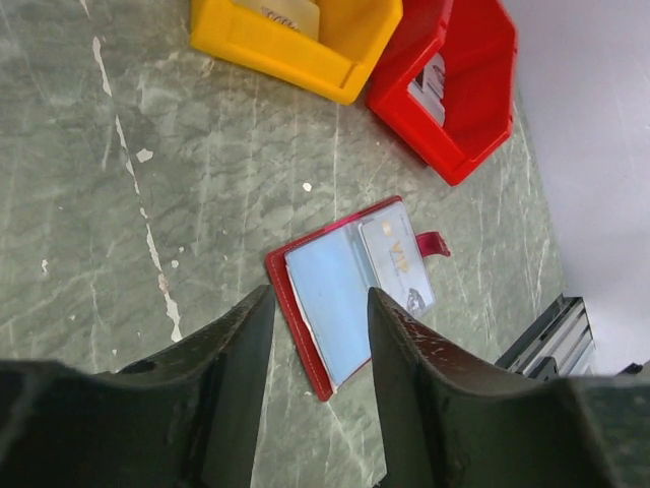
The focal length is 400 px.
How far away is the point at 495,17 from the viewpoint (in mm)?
388

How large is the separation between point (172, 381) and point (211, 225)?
0.578 ft

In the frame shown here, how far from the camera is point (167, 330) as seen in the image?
207mm

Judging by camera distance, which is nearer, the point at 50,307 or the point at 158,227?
the point at 50,307

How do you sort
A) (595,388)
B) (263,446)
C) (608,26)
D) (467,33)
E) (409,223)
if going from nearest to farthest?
(595,388), (263,446), (409,223), (467,33), (608,26)

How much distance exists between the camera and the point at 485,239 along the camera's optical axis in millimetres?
459

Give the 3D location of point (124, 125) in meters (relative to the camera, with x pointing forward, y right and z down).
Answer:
(0.207, -0.105, -0.063)

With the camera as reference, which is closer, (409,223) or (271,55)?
(271,55)

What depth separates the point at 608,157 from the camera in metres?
0.579

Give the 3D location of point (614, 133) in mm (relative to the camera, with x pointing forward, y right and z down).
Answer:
(566, 419, -163)

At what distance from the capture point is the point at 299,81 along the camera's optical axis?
25.0 centimetres

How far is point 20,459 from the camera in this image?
0.101 ft

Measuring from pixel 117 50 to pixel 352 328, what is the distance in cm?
22.1

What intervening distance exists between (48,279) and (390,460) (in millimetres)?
166

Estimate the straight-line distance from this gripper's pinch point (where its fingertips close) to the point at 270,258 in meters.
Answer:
0.103

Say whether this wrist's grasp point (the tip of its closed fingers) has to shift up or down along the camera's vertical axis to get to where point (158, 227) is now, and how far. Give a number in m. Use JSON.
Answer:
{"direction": "up", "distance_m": 0.029}

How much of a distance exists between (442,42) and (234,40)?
6.18 inches

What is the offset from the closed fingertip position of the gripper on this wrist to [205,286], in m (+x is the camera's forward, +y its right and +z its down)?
(0.075, -0.068, 0.004)

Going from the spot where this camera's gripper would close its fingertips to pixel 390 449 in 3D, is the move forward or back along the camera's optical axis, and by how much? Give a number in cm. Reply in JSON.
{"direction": "back", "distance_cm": 5.8}

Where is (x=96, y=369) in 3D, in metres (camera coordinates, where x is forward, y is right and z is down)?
(0.183, -0.106, 0.057)

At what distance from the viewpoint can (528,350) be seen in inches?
19.53

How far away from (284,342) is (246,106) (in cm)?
15.5

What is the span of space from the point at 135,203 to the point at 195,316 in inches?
2.66

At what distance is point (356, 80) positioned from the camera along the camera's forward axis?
26.3 cm

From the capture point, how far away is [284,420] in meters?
0.246

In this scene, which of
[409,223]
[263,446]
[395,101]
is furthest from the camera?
[409,223]

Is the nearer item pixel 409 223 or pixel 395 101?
pixel 395 101
